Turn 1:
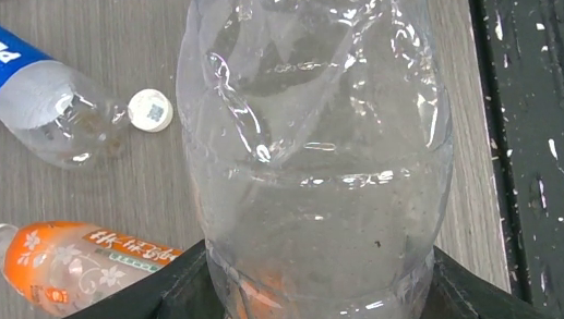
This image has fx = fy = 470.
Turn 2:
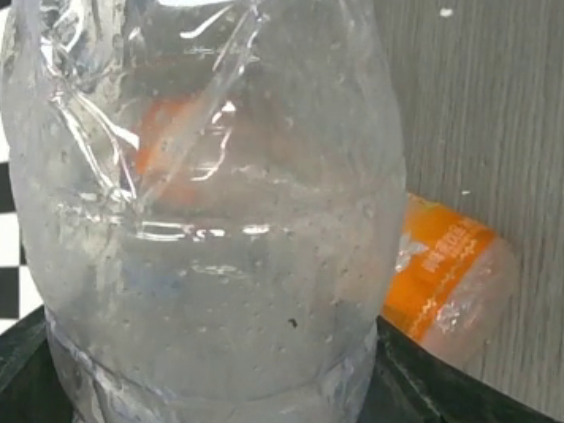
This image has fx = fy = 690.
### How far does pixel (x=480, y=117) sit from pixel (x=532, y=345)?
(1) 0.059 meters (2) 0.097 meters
2

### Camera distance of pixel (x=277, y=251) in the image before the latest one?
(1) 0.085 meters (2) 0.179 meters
1

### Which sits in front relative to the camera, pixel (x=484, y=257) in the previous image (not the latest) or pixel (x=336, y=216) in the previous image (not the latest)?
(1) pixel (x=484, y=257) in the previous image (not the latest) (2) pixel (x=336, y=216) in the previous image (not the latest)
2

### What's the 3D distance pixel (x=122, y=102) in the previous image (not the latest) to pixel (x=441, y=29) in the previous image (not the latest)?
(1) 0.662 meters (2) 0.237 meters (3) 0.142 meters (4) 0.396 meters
2

